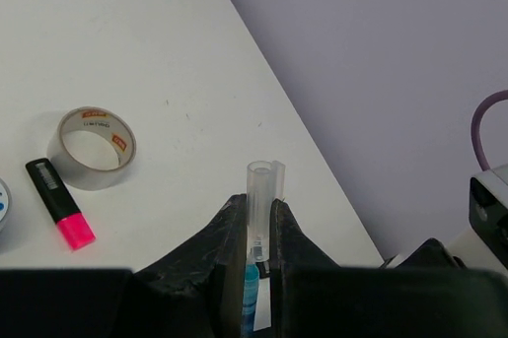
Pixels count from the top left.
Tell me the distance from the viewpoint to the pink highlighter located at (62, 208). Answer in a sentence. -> The estimated depth of the pink highlighter located at (62, 208) from the camera is 0.396 m.
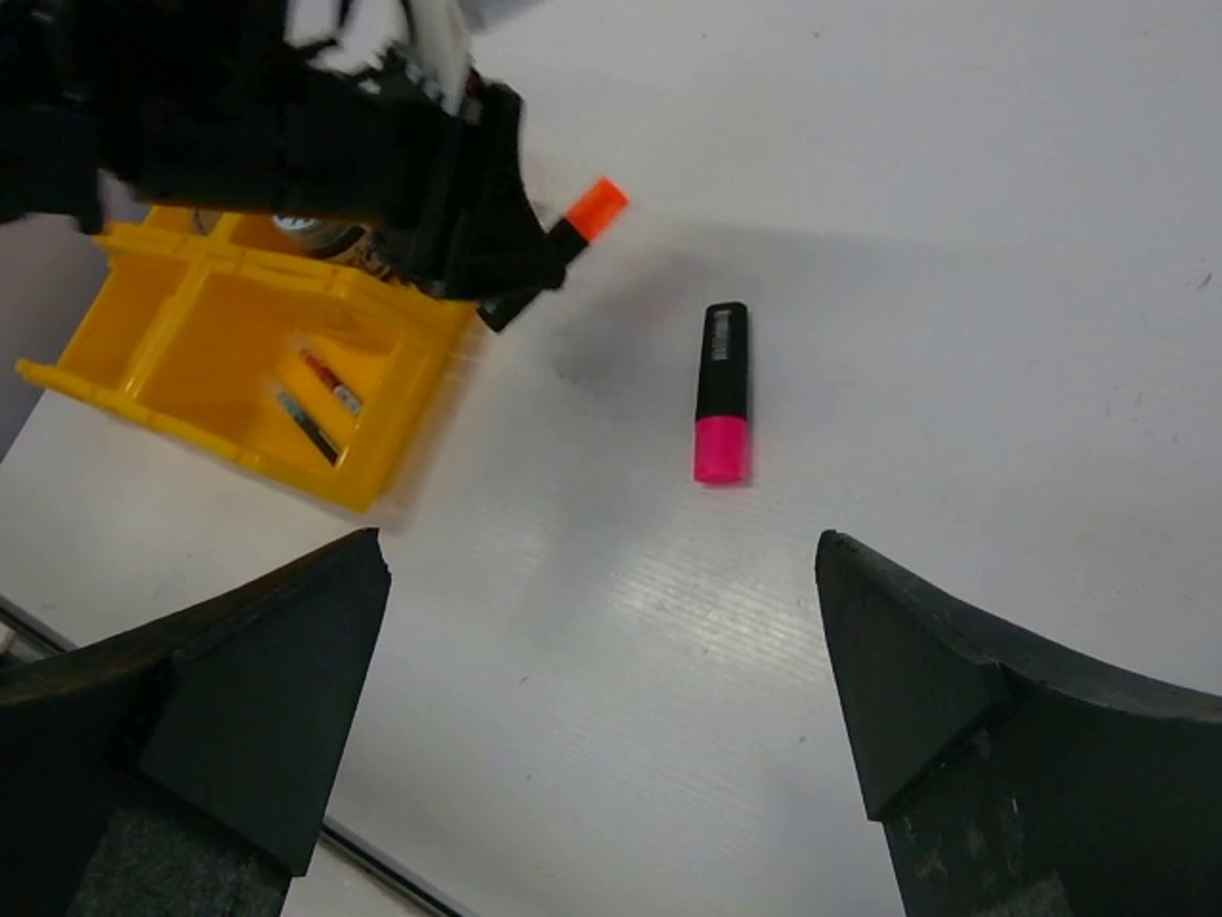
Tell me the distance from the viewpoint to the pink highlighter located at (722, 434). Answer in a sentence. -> The estimated depth of the pink highlighter located at (722, 434) from the camera is 0.387 m.
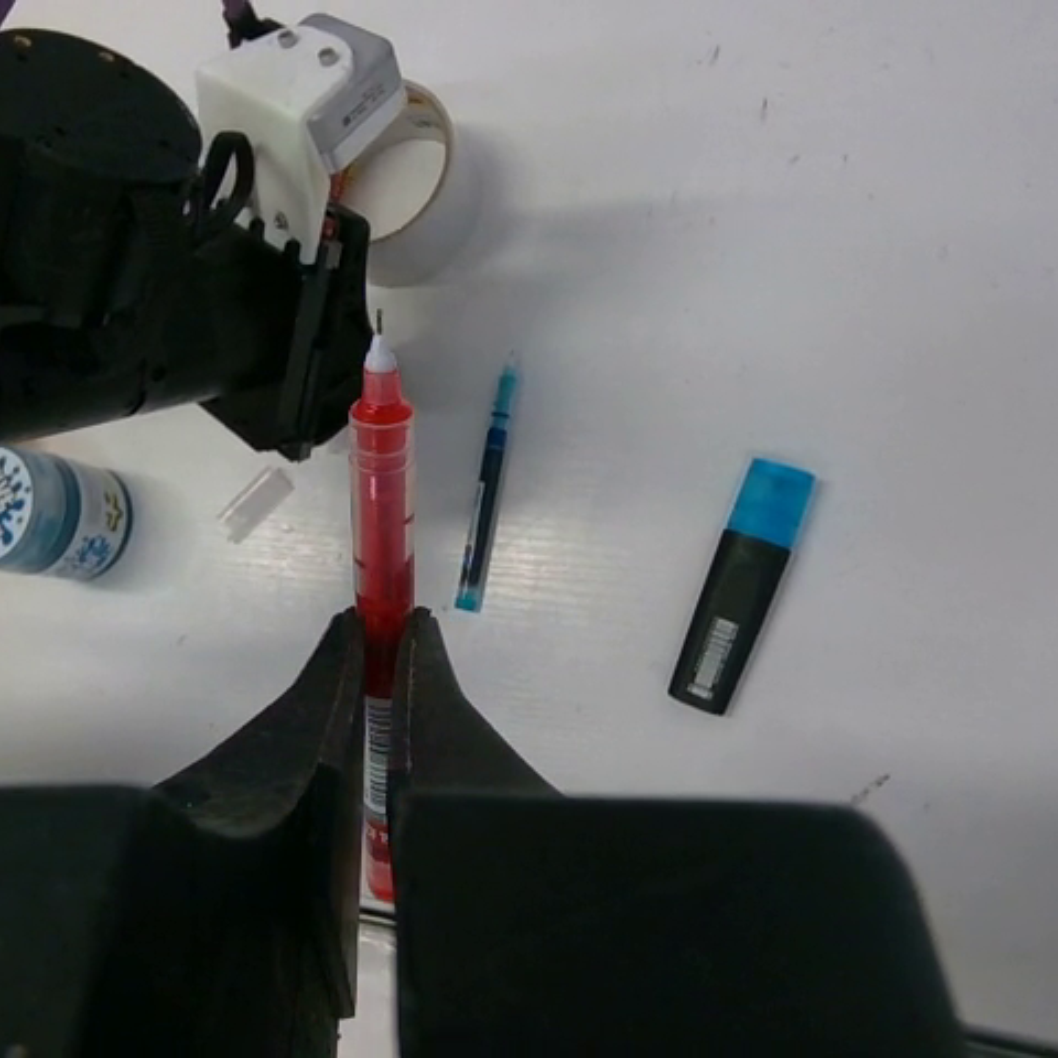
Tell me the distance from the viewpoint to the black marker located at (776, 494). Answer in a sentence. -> The estimated depth of the black marker located at (776, 494) from the camera is 0.347 m.
